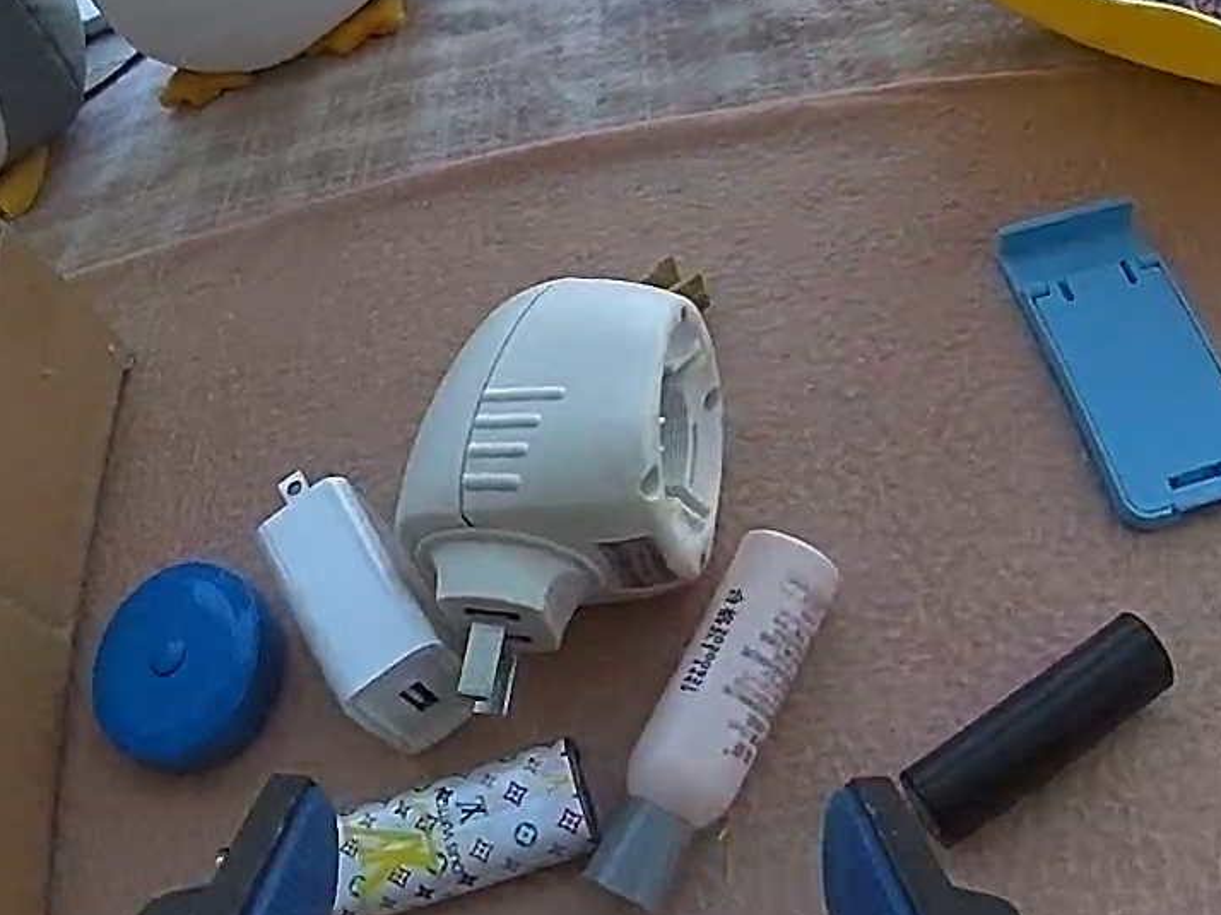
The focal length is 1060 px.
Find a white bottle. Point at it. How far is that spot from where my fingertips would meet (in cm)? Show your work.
Where the fingertips would meet: pixel (586, 815), depth ≈ 12.9 cm
White bottle: pixel (775, 590), depth ≈ 18.7 cm
Ahead = object depth - fingertip depth = 18.7 - 12.9 = 5.8 cm
Right of the fingertips ≈ 3.4 cm
Down from the fingertips ≈ -2.5 cm
Total distance = sqrt(ahead^2 + right^2 + down^2) = sqrt(5.8^2 + 3.4^2 + (-2.5)^2) = 7.2 cm
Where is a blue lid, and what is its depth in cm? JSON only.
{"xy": [187, 683], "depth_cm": 22.3}
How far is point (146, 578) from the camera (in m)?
0.259
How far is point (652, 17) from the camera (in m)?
0.310
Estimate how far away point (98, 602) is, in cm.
26.1
